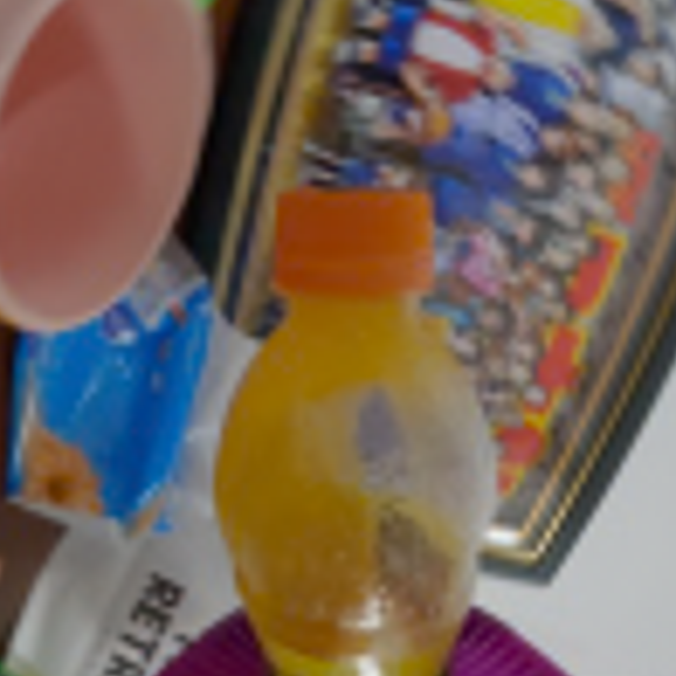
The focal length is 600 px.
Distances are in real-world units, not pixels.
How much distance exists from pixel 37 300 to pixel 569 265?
0.349 metres

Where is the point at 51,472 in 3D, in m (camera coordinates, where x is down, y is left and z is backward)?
(0.066, 0.146, -0.276)

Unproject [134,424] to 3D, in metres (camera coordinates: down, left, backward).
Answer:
(0.039, 0.096, -0.270)

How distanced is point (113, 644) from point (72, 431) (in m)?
0.151

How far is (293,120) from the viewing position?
0.373m

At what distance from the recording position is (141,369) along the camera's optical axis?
0.266m

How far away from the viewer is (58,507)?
272mm

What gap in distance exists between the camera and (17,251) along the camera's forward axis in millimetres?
154

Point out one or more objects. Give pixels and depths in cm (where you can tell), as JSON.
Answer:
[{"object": "blue packet", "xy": [106, 410], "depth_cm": 26.8}, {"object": "orange drink bottle", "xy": [355, 465]}]

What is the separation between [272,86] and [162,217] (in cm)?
22.3

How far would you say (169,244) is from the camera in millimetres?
274

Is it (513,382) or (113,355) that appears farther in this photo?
(513,382)

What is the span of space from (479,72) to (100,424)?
29.9 centimetres

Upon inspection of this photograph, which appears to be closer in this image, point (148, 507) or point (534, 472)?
point (148, 507)

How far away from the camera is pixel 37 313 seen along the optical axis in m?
0.128

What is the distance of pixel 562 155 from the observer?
363mm

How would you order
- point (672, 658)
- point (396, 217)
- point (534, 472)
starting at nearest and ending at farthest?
point (396, 217), point (534, 472), point (672, 658)

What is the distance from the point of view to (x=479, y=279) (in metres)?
0.399
